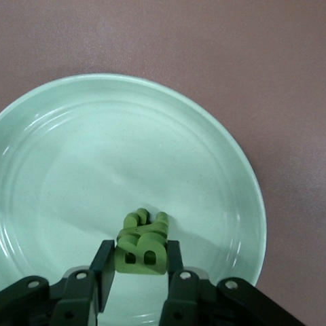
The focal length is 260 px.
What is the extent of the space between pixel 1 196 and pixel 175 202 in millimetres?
125

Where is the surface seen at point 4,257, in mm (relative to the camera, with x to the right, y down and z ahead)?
(-118, 70, 190)

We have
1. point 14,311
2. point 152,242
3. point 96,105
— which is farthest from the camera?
point 96,105

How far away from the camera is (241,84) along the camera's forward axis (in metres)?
0.17

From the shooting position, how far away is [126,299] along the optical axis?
0.20 m

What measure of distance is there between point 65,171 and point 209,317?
13.2 cm

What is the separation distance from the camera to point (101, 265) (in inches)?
5.04

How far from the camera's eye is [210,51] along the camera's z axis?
16.9 cm

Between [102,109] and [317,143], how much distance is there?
0.14 meters

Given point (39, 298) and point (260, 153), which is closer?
point (39, 298)

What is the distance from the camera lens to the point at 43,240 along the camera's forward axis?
0.646ft

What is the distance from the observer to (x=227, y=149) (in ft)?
0.52

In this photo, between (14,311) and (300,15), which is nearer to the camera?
(14,311)

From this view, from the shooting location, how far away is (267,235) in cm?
18.9

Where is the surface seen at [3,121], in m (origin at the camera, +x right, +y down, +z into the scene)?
(-0.099, -0.026, 0.160)

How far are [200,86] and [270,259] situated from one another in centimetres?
13.3

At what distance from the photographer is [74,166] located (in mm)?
185
